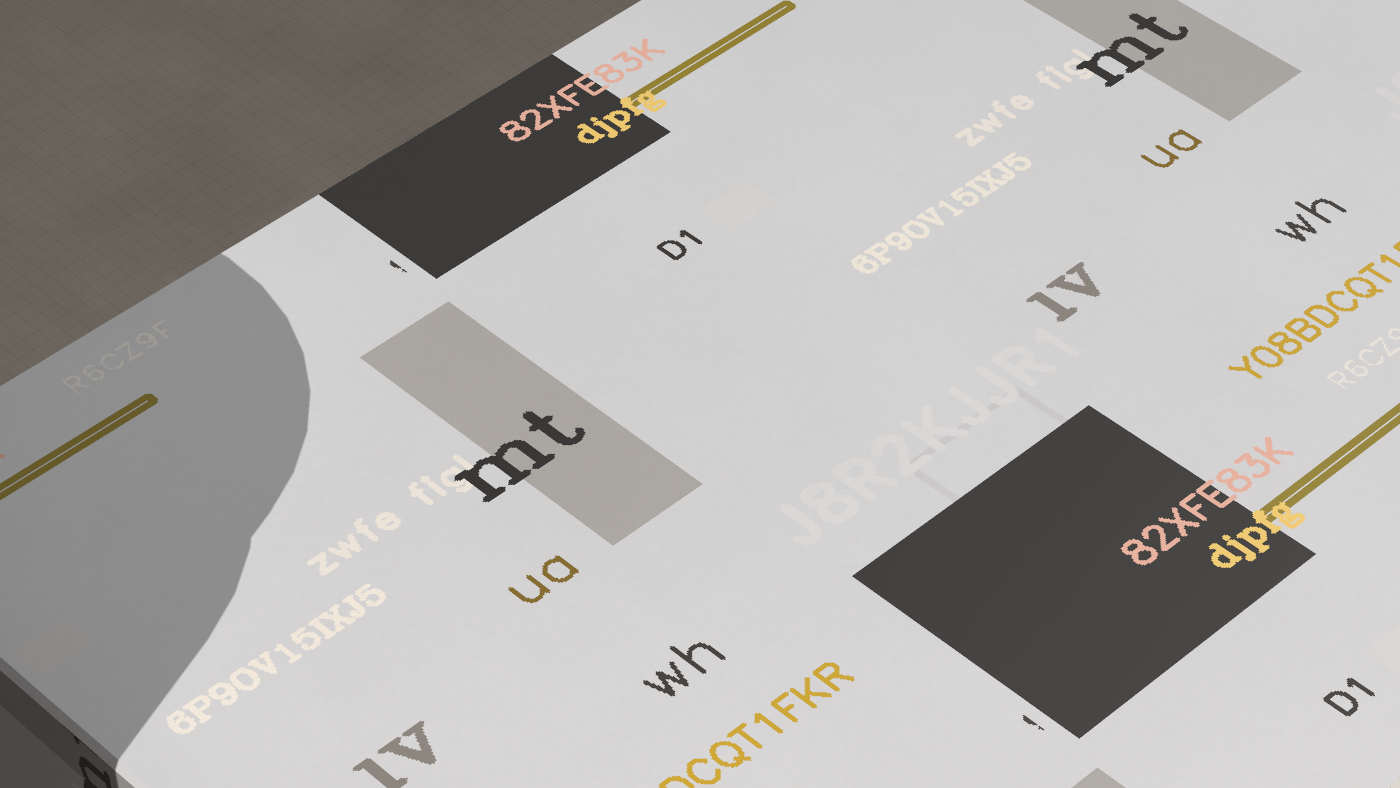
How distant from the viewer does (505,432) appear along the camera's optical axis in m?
0.453

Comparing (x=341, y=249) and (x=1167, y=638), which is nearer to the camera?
(x=1167, y=638)

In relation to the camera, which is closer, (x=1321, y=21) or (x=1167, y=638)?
(x=1167, y=638)

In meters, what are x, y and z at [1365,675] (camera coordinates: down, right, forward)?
(0.029, 0.069, 0.423)

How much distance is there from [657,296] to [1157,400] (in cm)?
5.9

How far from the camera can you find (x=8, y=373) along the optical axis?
1.722m

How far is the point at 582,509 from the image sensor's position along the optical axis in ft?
1.456

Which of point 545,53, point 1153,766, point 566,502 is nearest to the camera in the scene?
point 1153,766

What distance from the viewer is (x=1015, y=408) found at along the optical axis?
1.488ft

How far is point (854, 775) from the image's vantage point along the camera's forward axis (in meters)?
0.415

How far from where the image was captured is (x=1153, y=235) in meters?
0.474

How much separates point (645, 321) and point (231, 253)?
5.1cm

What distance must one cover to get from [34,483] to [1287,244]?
0.482 ft

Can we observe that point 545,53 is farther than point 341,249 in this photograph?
Yes

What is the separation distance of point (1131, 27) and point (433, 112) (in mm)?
1353

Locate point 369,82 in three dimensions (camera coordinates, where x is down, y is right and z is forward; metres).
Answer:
(-0.143, -0.152, 1.859)

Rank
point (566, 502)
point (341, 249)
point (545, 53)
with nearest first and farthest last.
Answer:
1. point (566, 502)
2. point (341, 249)
3. point (545, 53)

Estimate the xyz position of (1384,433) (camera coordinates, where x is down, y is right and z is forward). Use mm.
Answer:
(4, 76, 449)

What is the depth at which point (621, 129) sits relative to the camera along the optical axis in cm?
49.1

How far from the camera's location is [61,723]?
424mm

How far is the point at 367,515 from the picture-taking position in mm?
444

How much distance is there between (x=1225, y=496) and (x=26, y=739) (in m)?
0.133
